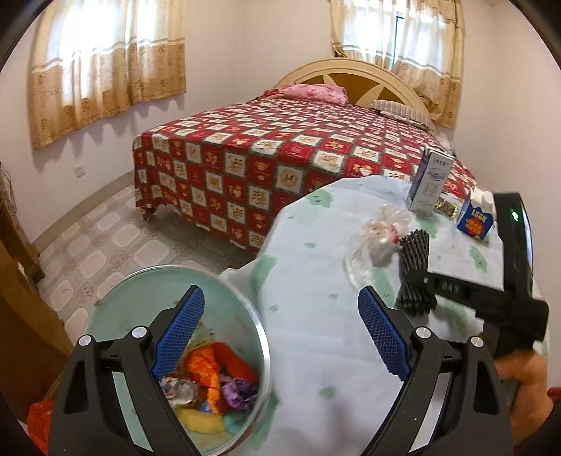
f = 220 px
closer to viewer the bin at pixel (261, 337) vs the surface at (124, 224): The bin at pixel (261, 337).
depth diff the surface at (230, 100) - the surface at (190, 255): 53.5 inches.
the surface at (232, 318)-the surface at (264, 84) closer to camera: The surface at (232, 318).
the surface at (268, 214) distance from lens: 28.4 inches.
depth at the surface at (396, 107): 62.1 inches.
